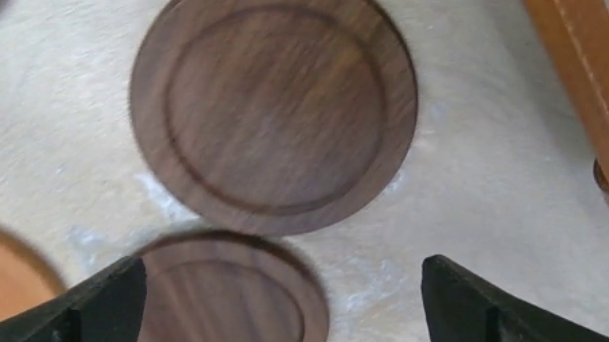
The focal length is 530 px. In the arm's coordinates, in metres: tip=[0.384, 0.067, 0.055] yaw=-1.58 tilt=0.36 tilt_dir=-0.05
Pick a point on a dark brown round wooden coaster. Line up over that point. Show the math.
Dark brown round wooden coaster: at (275, 97)
Going straight down, the gripper lands at: (281, 200)
Gap right in the picture ≈ -0.001 m
Gap up in the picture ≈ 0.036 m
Picture right, in the arm's axes = (cos(yaw), sin(yaw)) = (cos(-1.58), sin(-1.58)) = (-0.009, -1.000)
Picture up, in the arm's axes = (-sin(yaw), cos(yaw)) = (1.000, -0.009)
Move = gap right * picture right + gap up * picture up = -0.001 * (-0.009, -1.000) + 0.036 * (1.000, -0.009) = (0.036, 0.001) m
Goal = tip + move = (0.384, 0.067) + (0.036, 0.001) = (0.420, 0.068) m
Length of the move = sqrt(0.036^2 + 0.001^2) = 0.036 m
Already lined up (within 0.02 m)? 0.036 >= 0.02, so no
